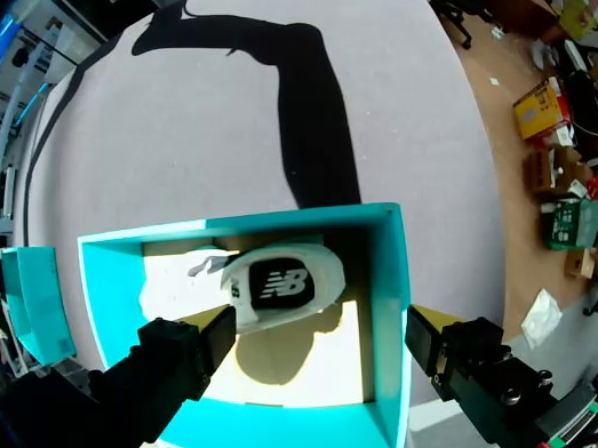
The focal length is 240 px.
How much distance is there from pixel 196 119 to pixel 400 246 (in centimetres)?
36.2

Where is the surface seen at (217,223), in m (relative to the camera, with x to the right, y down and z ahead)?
(-0.066, 0.000, 0.190)

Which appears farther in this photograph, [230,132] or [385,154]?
[230,132]

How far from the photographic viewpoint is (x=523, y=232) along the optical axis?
931 millimetres

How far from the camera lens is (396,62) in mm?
317

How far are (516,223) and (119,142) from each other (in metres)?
1.676

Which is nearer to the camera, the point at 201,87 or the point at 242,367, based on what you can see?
the point at 242,367

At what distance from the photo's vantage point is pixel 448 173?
302 mm

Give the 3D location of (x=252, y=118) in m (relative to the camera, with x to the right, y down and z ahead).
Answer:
(-0.074, -0.159, 0.339)

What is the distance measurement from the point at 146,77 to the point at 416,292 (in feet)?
2.137

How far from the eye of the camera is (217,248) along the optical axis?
1.050 feet

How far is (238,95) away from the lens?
344 mm

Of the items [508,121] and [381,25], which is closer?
[381,25]

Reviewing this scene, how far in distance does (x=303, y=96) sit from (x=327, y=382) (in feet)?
1.413

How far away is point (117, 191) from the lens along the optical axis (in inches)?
14.48

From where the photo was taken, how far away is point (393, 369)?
0.639ft

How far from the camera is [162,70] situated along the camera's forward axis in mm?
370

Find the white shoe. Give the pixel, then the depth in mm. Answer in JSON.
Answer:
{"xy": [289, 280], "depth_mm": 273}
